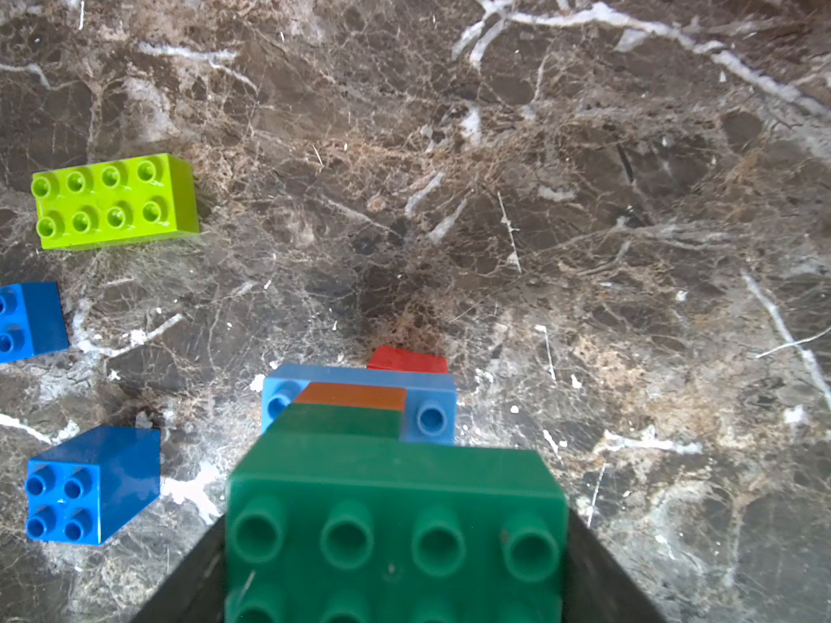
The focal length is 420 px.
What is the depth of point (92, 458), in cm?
17.5
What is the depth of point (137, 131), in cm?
20.2
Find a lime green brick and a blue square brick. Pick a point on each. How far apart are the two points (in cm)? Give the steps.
Lime green brick: pixel (122, 202), depth ≈ 18.4 cm
Blue square brick: pixel (92, 482), depth ≈ 17.1 cm
Offset across the image ≈ 10.8 cm
Depth offset = 18.4 − 17.1 = 1.3 cm
Distance = √(offset across the image² + depth offset²) = √(10.8² + 1.3²) = 10.9 cm
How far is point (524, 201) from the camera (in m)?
0.19
